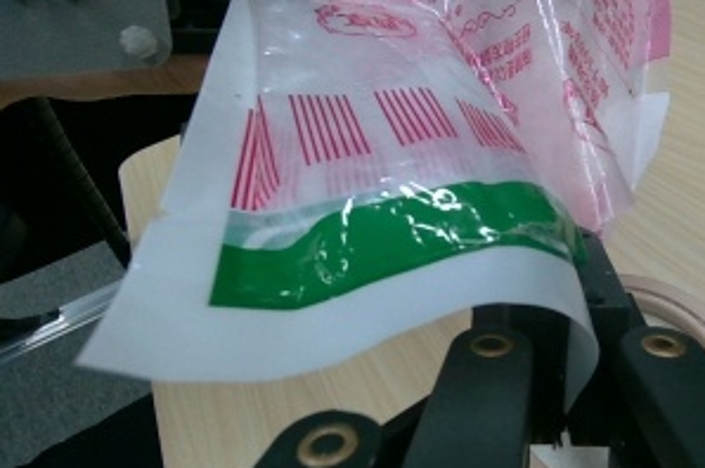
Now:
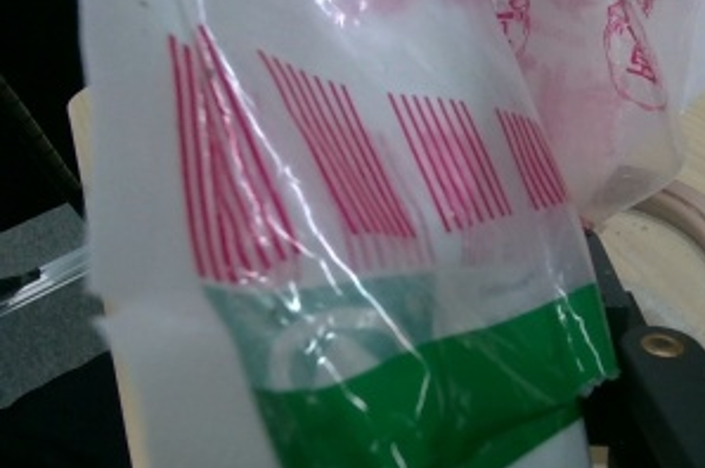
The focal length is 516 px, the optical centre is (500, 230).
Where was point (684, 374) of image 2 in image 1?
on the gripper
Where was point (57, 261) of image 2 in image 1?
[77, 301]
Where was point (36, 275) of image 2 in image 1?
[55, 315]
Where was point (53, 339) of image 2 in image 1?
[66, 380]
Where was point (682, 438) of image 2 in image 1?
on the gripper
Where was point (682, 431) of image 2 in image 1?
on the gripper
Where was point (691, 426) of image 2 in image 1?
on the gripper
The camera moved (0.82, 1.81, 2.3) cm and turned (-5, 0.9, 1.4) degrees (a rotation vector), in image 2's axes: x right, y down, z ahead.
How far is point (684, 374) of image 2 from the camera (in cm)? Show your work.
In image 1: it moves with the camera, so can't triangulate
Estimated depth: about 6.7 cm
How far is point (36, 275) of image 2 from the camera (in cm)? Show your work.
In image 1: (55, 315)
Lens distortion: small
Corrected for the turn = (55, 315) rotated by (5, -0.9, -1.4) degrees = (48, 281)
Disparity in x = 48 - 36 = 12 px
Pixels from centre = 48 - 500 = -452 px
Depth = (focal length * move right - pixels from centre * move ahead) / disparity = (516 * 0.82 - (-452) * 2.3) / 12 = (423.12 - (-1039.6)) / 12 = 1462.72 / 12 = 121.9 cm
